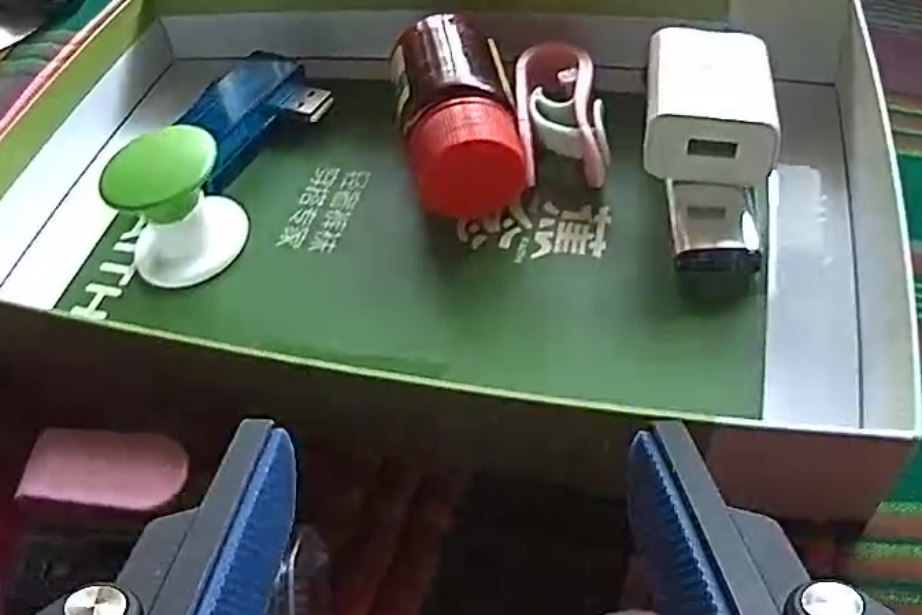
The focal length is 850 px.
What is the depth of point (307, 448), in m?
0.18
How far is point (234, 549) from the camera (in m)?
0.09
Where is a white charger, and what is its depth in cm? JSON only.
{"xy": [714, 99], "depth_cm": 19.7}
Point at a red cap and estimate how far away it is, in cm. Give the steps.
Location: (462, 148)
Edges: (451, 99), (481, 218)
Size in pixels = sqrt((481 - 451)^2 + (218 - 99)^2) = 123 px
Actual size: about 3.1 cm
Depth = focal length * actual size / size in pixels = 850 * 3.1 / 123 = 21.4 cm
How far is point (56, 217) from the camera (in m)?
0.25
